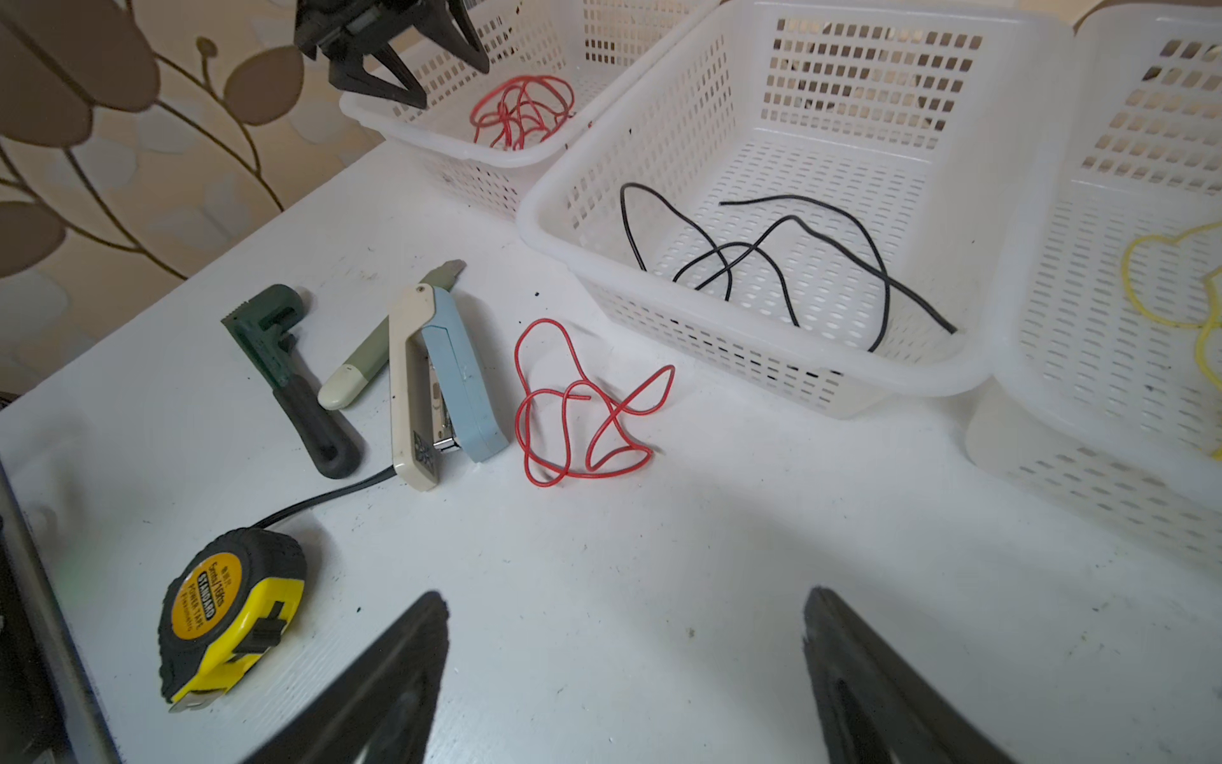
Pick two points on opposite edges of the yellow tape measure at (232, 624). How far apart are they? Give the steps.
Actual size ≈ 6.7 cm
Edge pixels: (183, 572), (262, 656)
Size in pixels = sqrt((262 - 183)^2 + (656 - 572)^2) = 115 px
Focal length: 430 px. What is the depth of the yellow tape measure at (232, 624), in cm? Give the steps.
Distance from the camera = focal length * actual size / size in pixels = 430 * 6.7 / 115 = 25.1 cm
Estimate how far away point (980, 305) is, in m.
0.188
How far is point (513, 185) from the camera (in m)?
0.345
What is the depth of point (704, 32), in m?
0.371
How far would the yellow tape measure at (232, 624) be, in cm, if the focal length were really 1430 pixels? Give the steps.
Distance from the camera = focal length * actual size / size in pixels = 1430 * 6.7 / 115 = 83.3 cm
